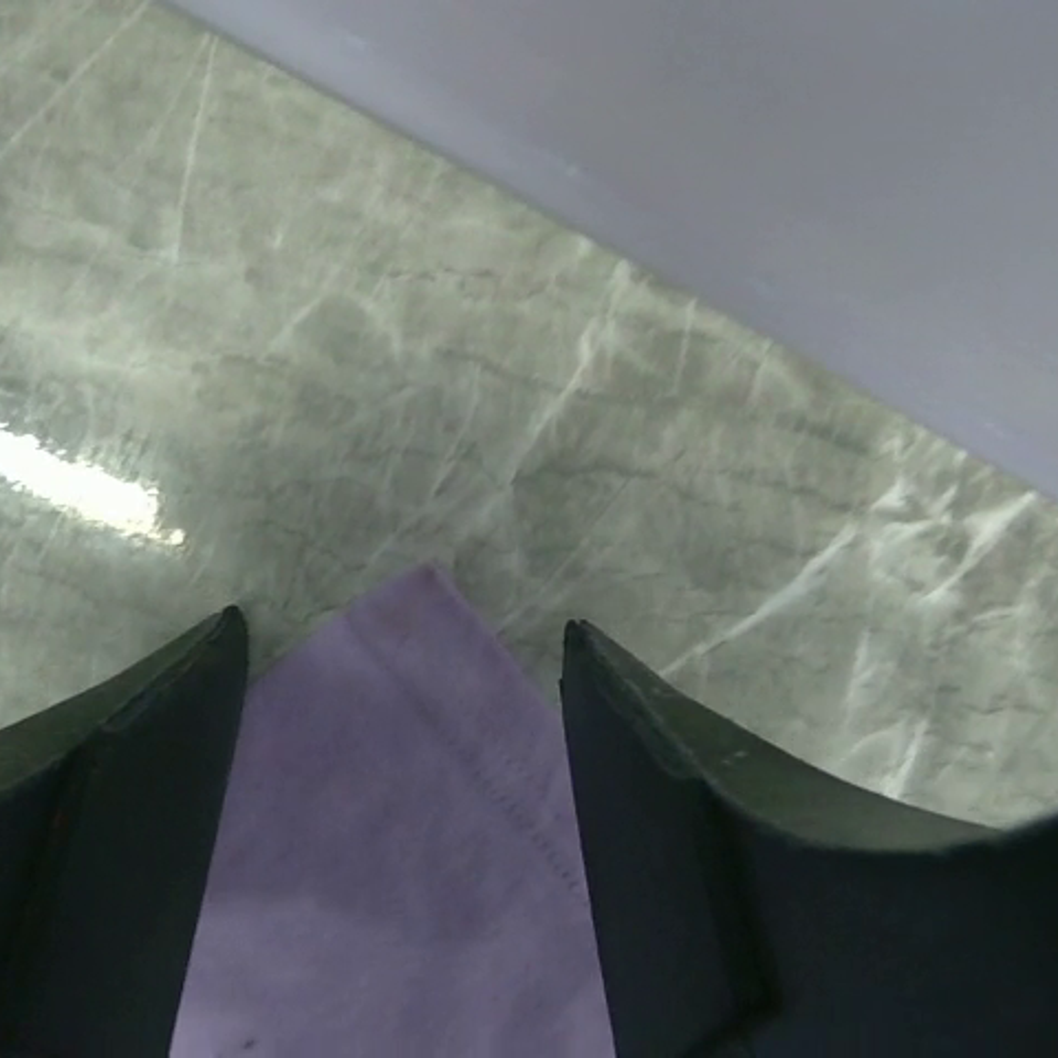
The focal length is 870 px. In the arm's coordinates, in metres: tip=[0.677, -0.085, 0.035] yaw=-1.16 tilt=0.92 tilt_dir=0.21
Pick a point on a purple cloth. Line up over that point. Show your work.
Purple cloth: pixel (397, 909)
Going straight down, the gripper lands at: (389, 631)
Gap right in the picture ≈ 0.003 m
Gap up in the picture ≈ -0.054 m
Picture right, in the arm's axes = (cos(yaw), sin(yaw)) = (cos(-1.16), sin(-1.16)) = (0.399, -0.917)
Picture up, in the arm's axes = (-sin(yaw), cos(yaw)) = (0.917, 0.399)
Move = gap right · picture right + gap up · picture up = 0.003 · (0.399, -0.917) + (-0.054) · (0.917, 0.399) = (-0.048, -0.024) m
Target = tip + move = (0.677, -0.085) + (-0.048, -0.024) = (0.629, -0.109) m
Length of the move = √((-0.048)² + (-0.024)²) = 0.054 m
Lined up already (within 0.02 m)? 0.054 ≥ 0.02, so no
